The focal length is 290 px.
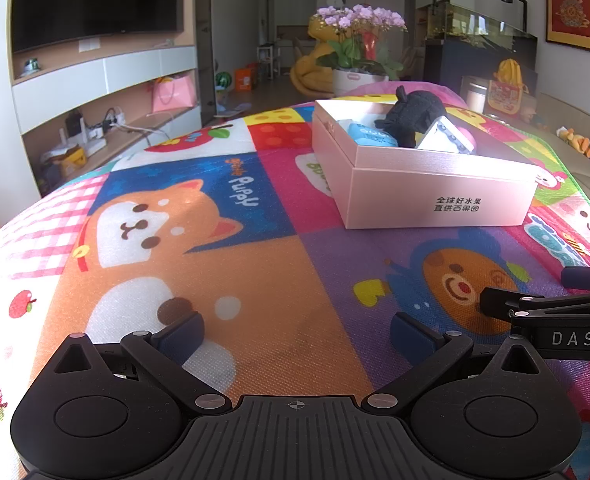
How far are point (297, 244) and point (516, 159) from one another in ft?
0.802

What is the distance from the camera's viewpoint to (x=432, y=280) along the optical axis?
0.181 metres

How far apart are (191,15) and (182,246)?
244.4 centimetres

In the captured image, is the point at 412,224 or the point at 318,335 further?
the point at 412,224

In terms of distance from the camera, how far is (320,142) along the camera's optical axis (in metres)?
0.318

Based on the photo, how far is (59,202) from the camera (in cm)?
26.4

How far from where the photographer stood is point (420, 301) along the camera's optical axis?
0.166 m

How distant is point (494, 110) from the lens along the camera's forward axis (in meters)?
1.499

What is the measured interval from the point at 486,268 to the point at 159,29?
223.9 cm

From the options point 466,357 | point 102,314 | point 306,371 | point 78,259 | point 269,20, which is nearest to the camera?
point 466,357

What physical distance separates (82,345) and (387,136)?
0.314 meters

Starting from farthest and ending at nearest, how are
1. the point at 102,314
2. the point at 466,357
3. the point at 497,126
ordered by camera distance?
the point at 497,126 > the point at 102,314 > the point at 466,357

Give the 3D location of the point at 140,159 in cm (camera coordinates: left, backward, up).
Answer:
(20.9, -34.7, 11.0)

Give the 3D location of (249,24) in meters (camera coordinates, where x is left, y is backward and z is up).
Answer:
(0.775, -3.961, 3.687)

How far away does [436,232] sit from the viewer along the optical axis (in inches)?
8.80

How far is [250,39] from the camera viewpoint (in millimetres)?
4191

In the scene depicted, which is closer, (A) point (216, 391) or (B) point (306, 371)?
(A) point (216, 391)

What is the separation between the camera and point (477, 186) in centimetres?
20.5

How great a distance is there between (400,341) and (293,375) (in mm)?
54

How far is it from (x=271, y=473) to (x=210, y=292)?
0.144m

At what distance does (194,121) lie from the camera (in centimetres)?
209.4

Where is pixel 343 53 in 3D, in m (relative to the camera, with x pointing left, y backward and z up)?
(-0.211, -1.076, 0.812)

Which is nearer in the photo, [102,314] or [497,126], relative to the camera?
[102,314]
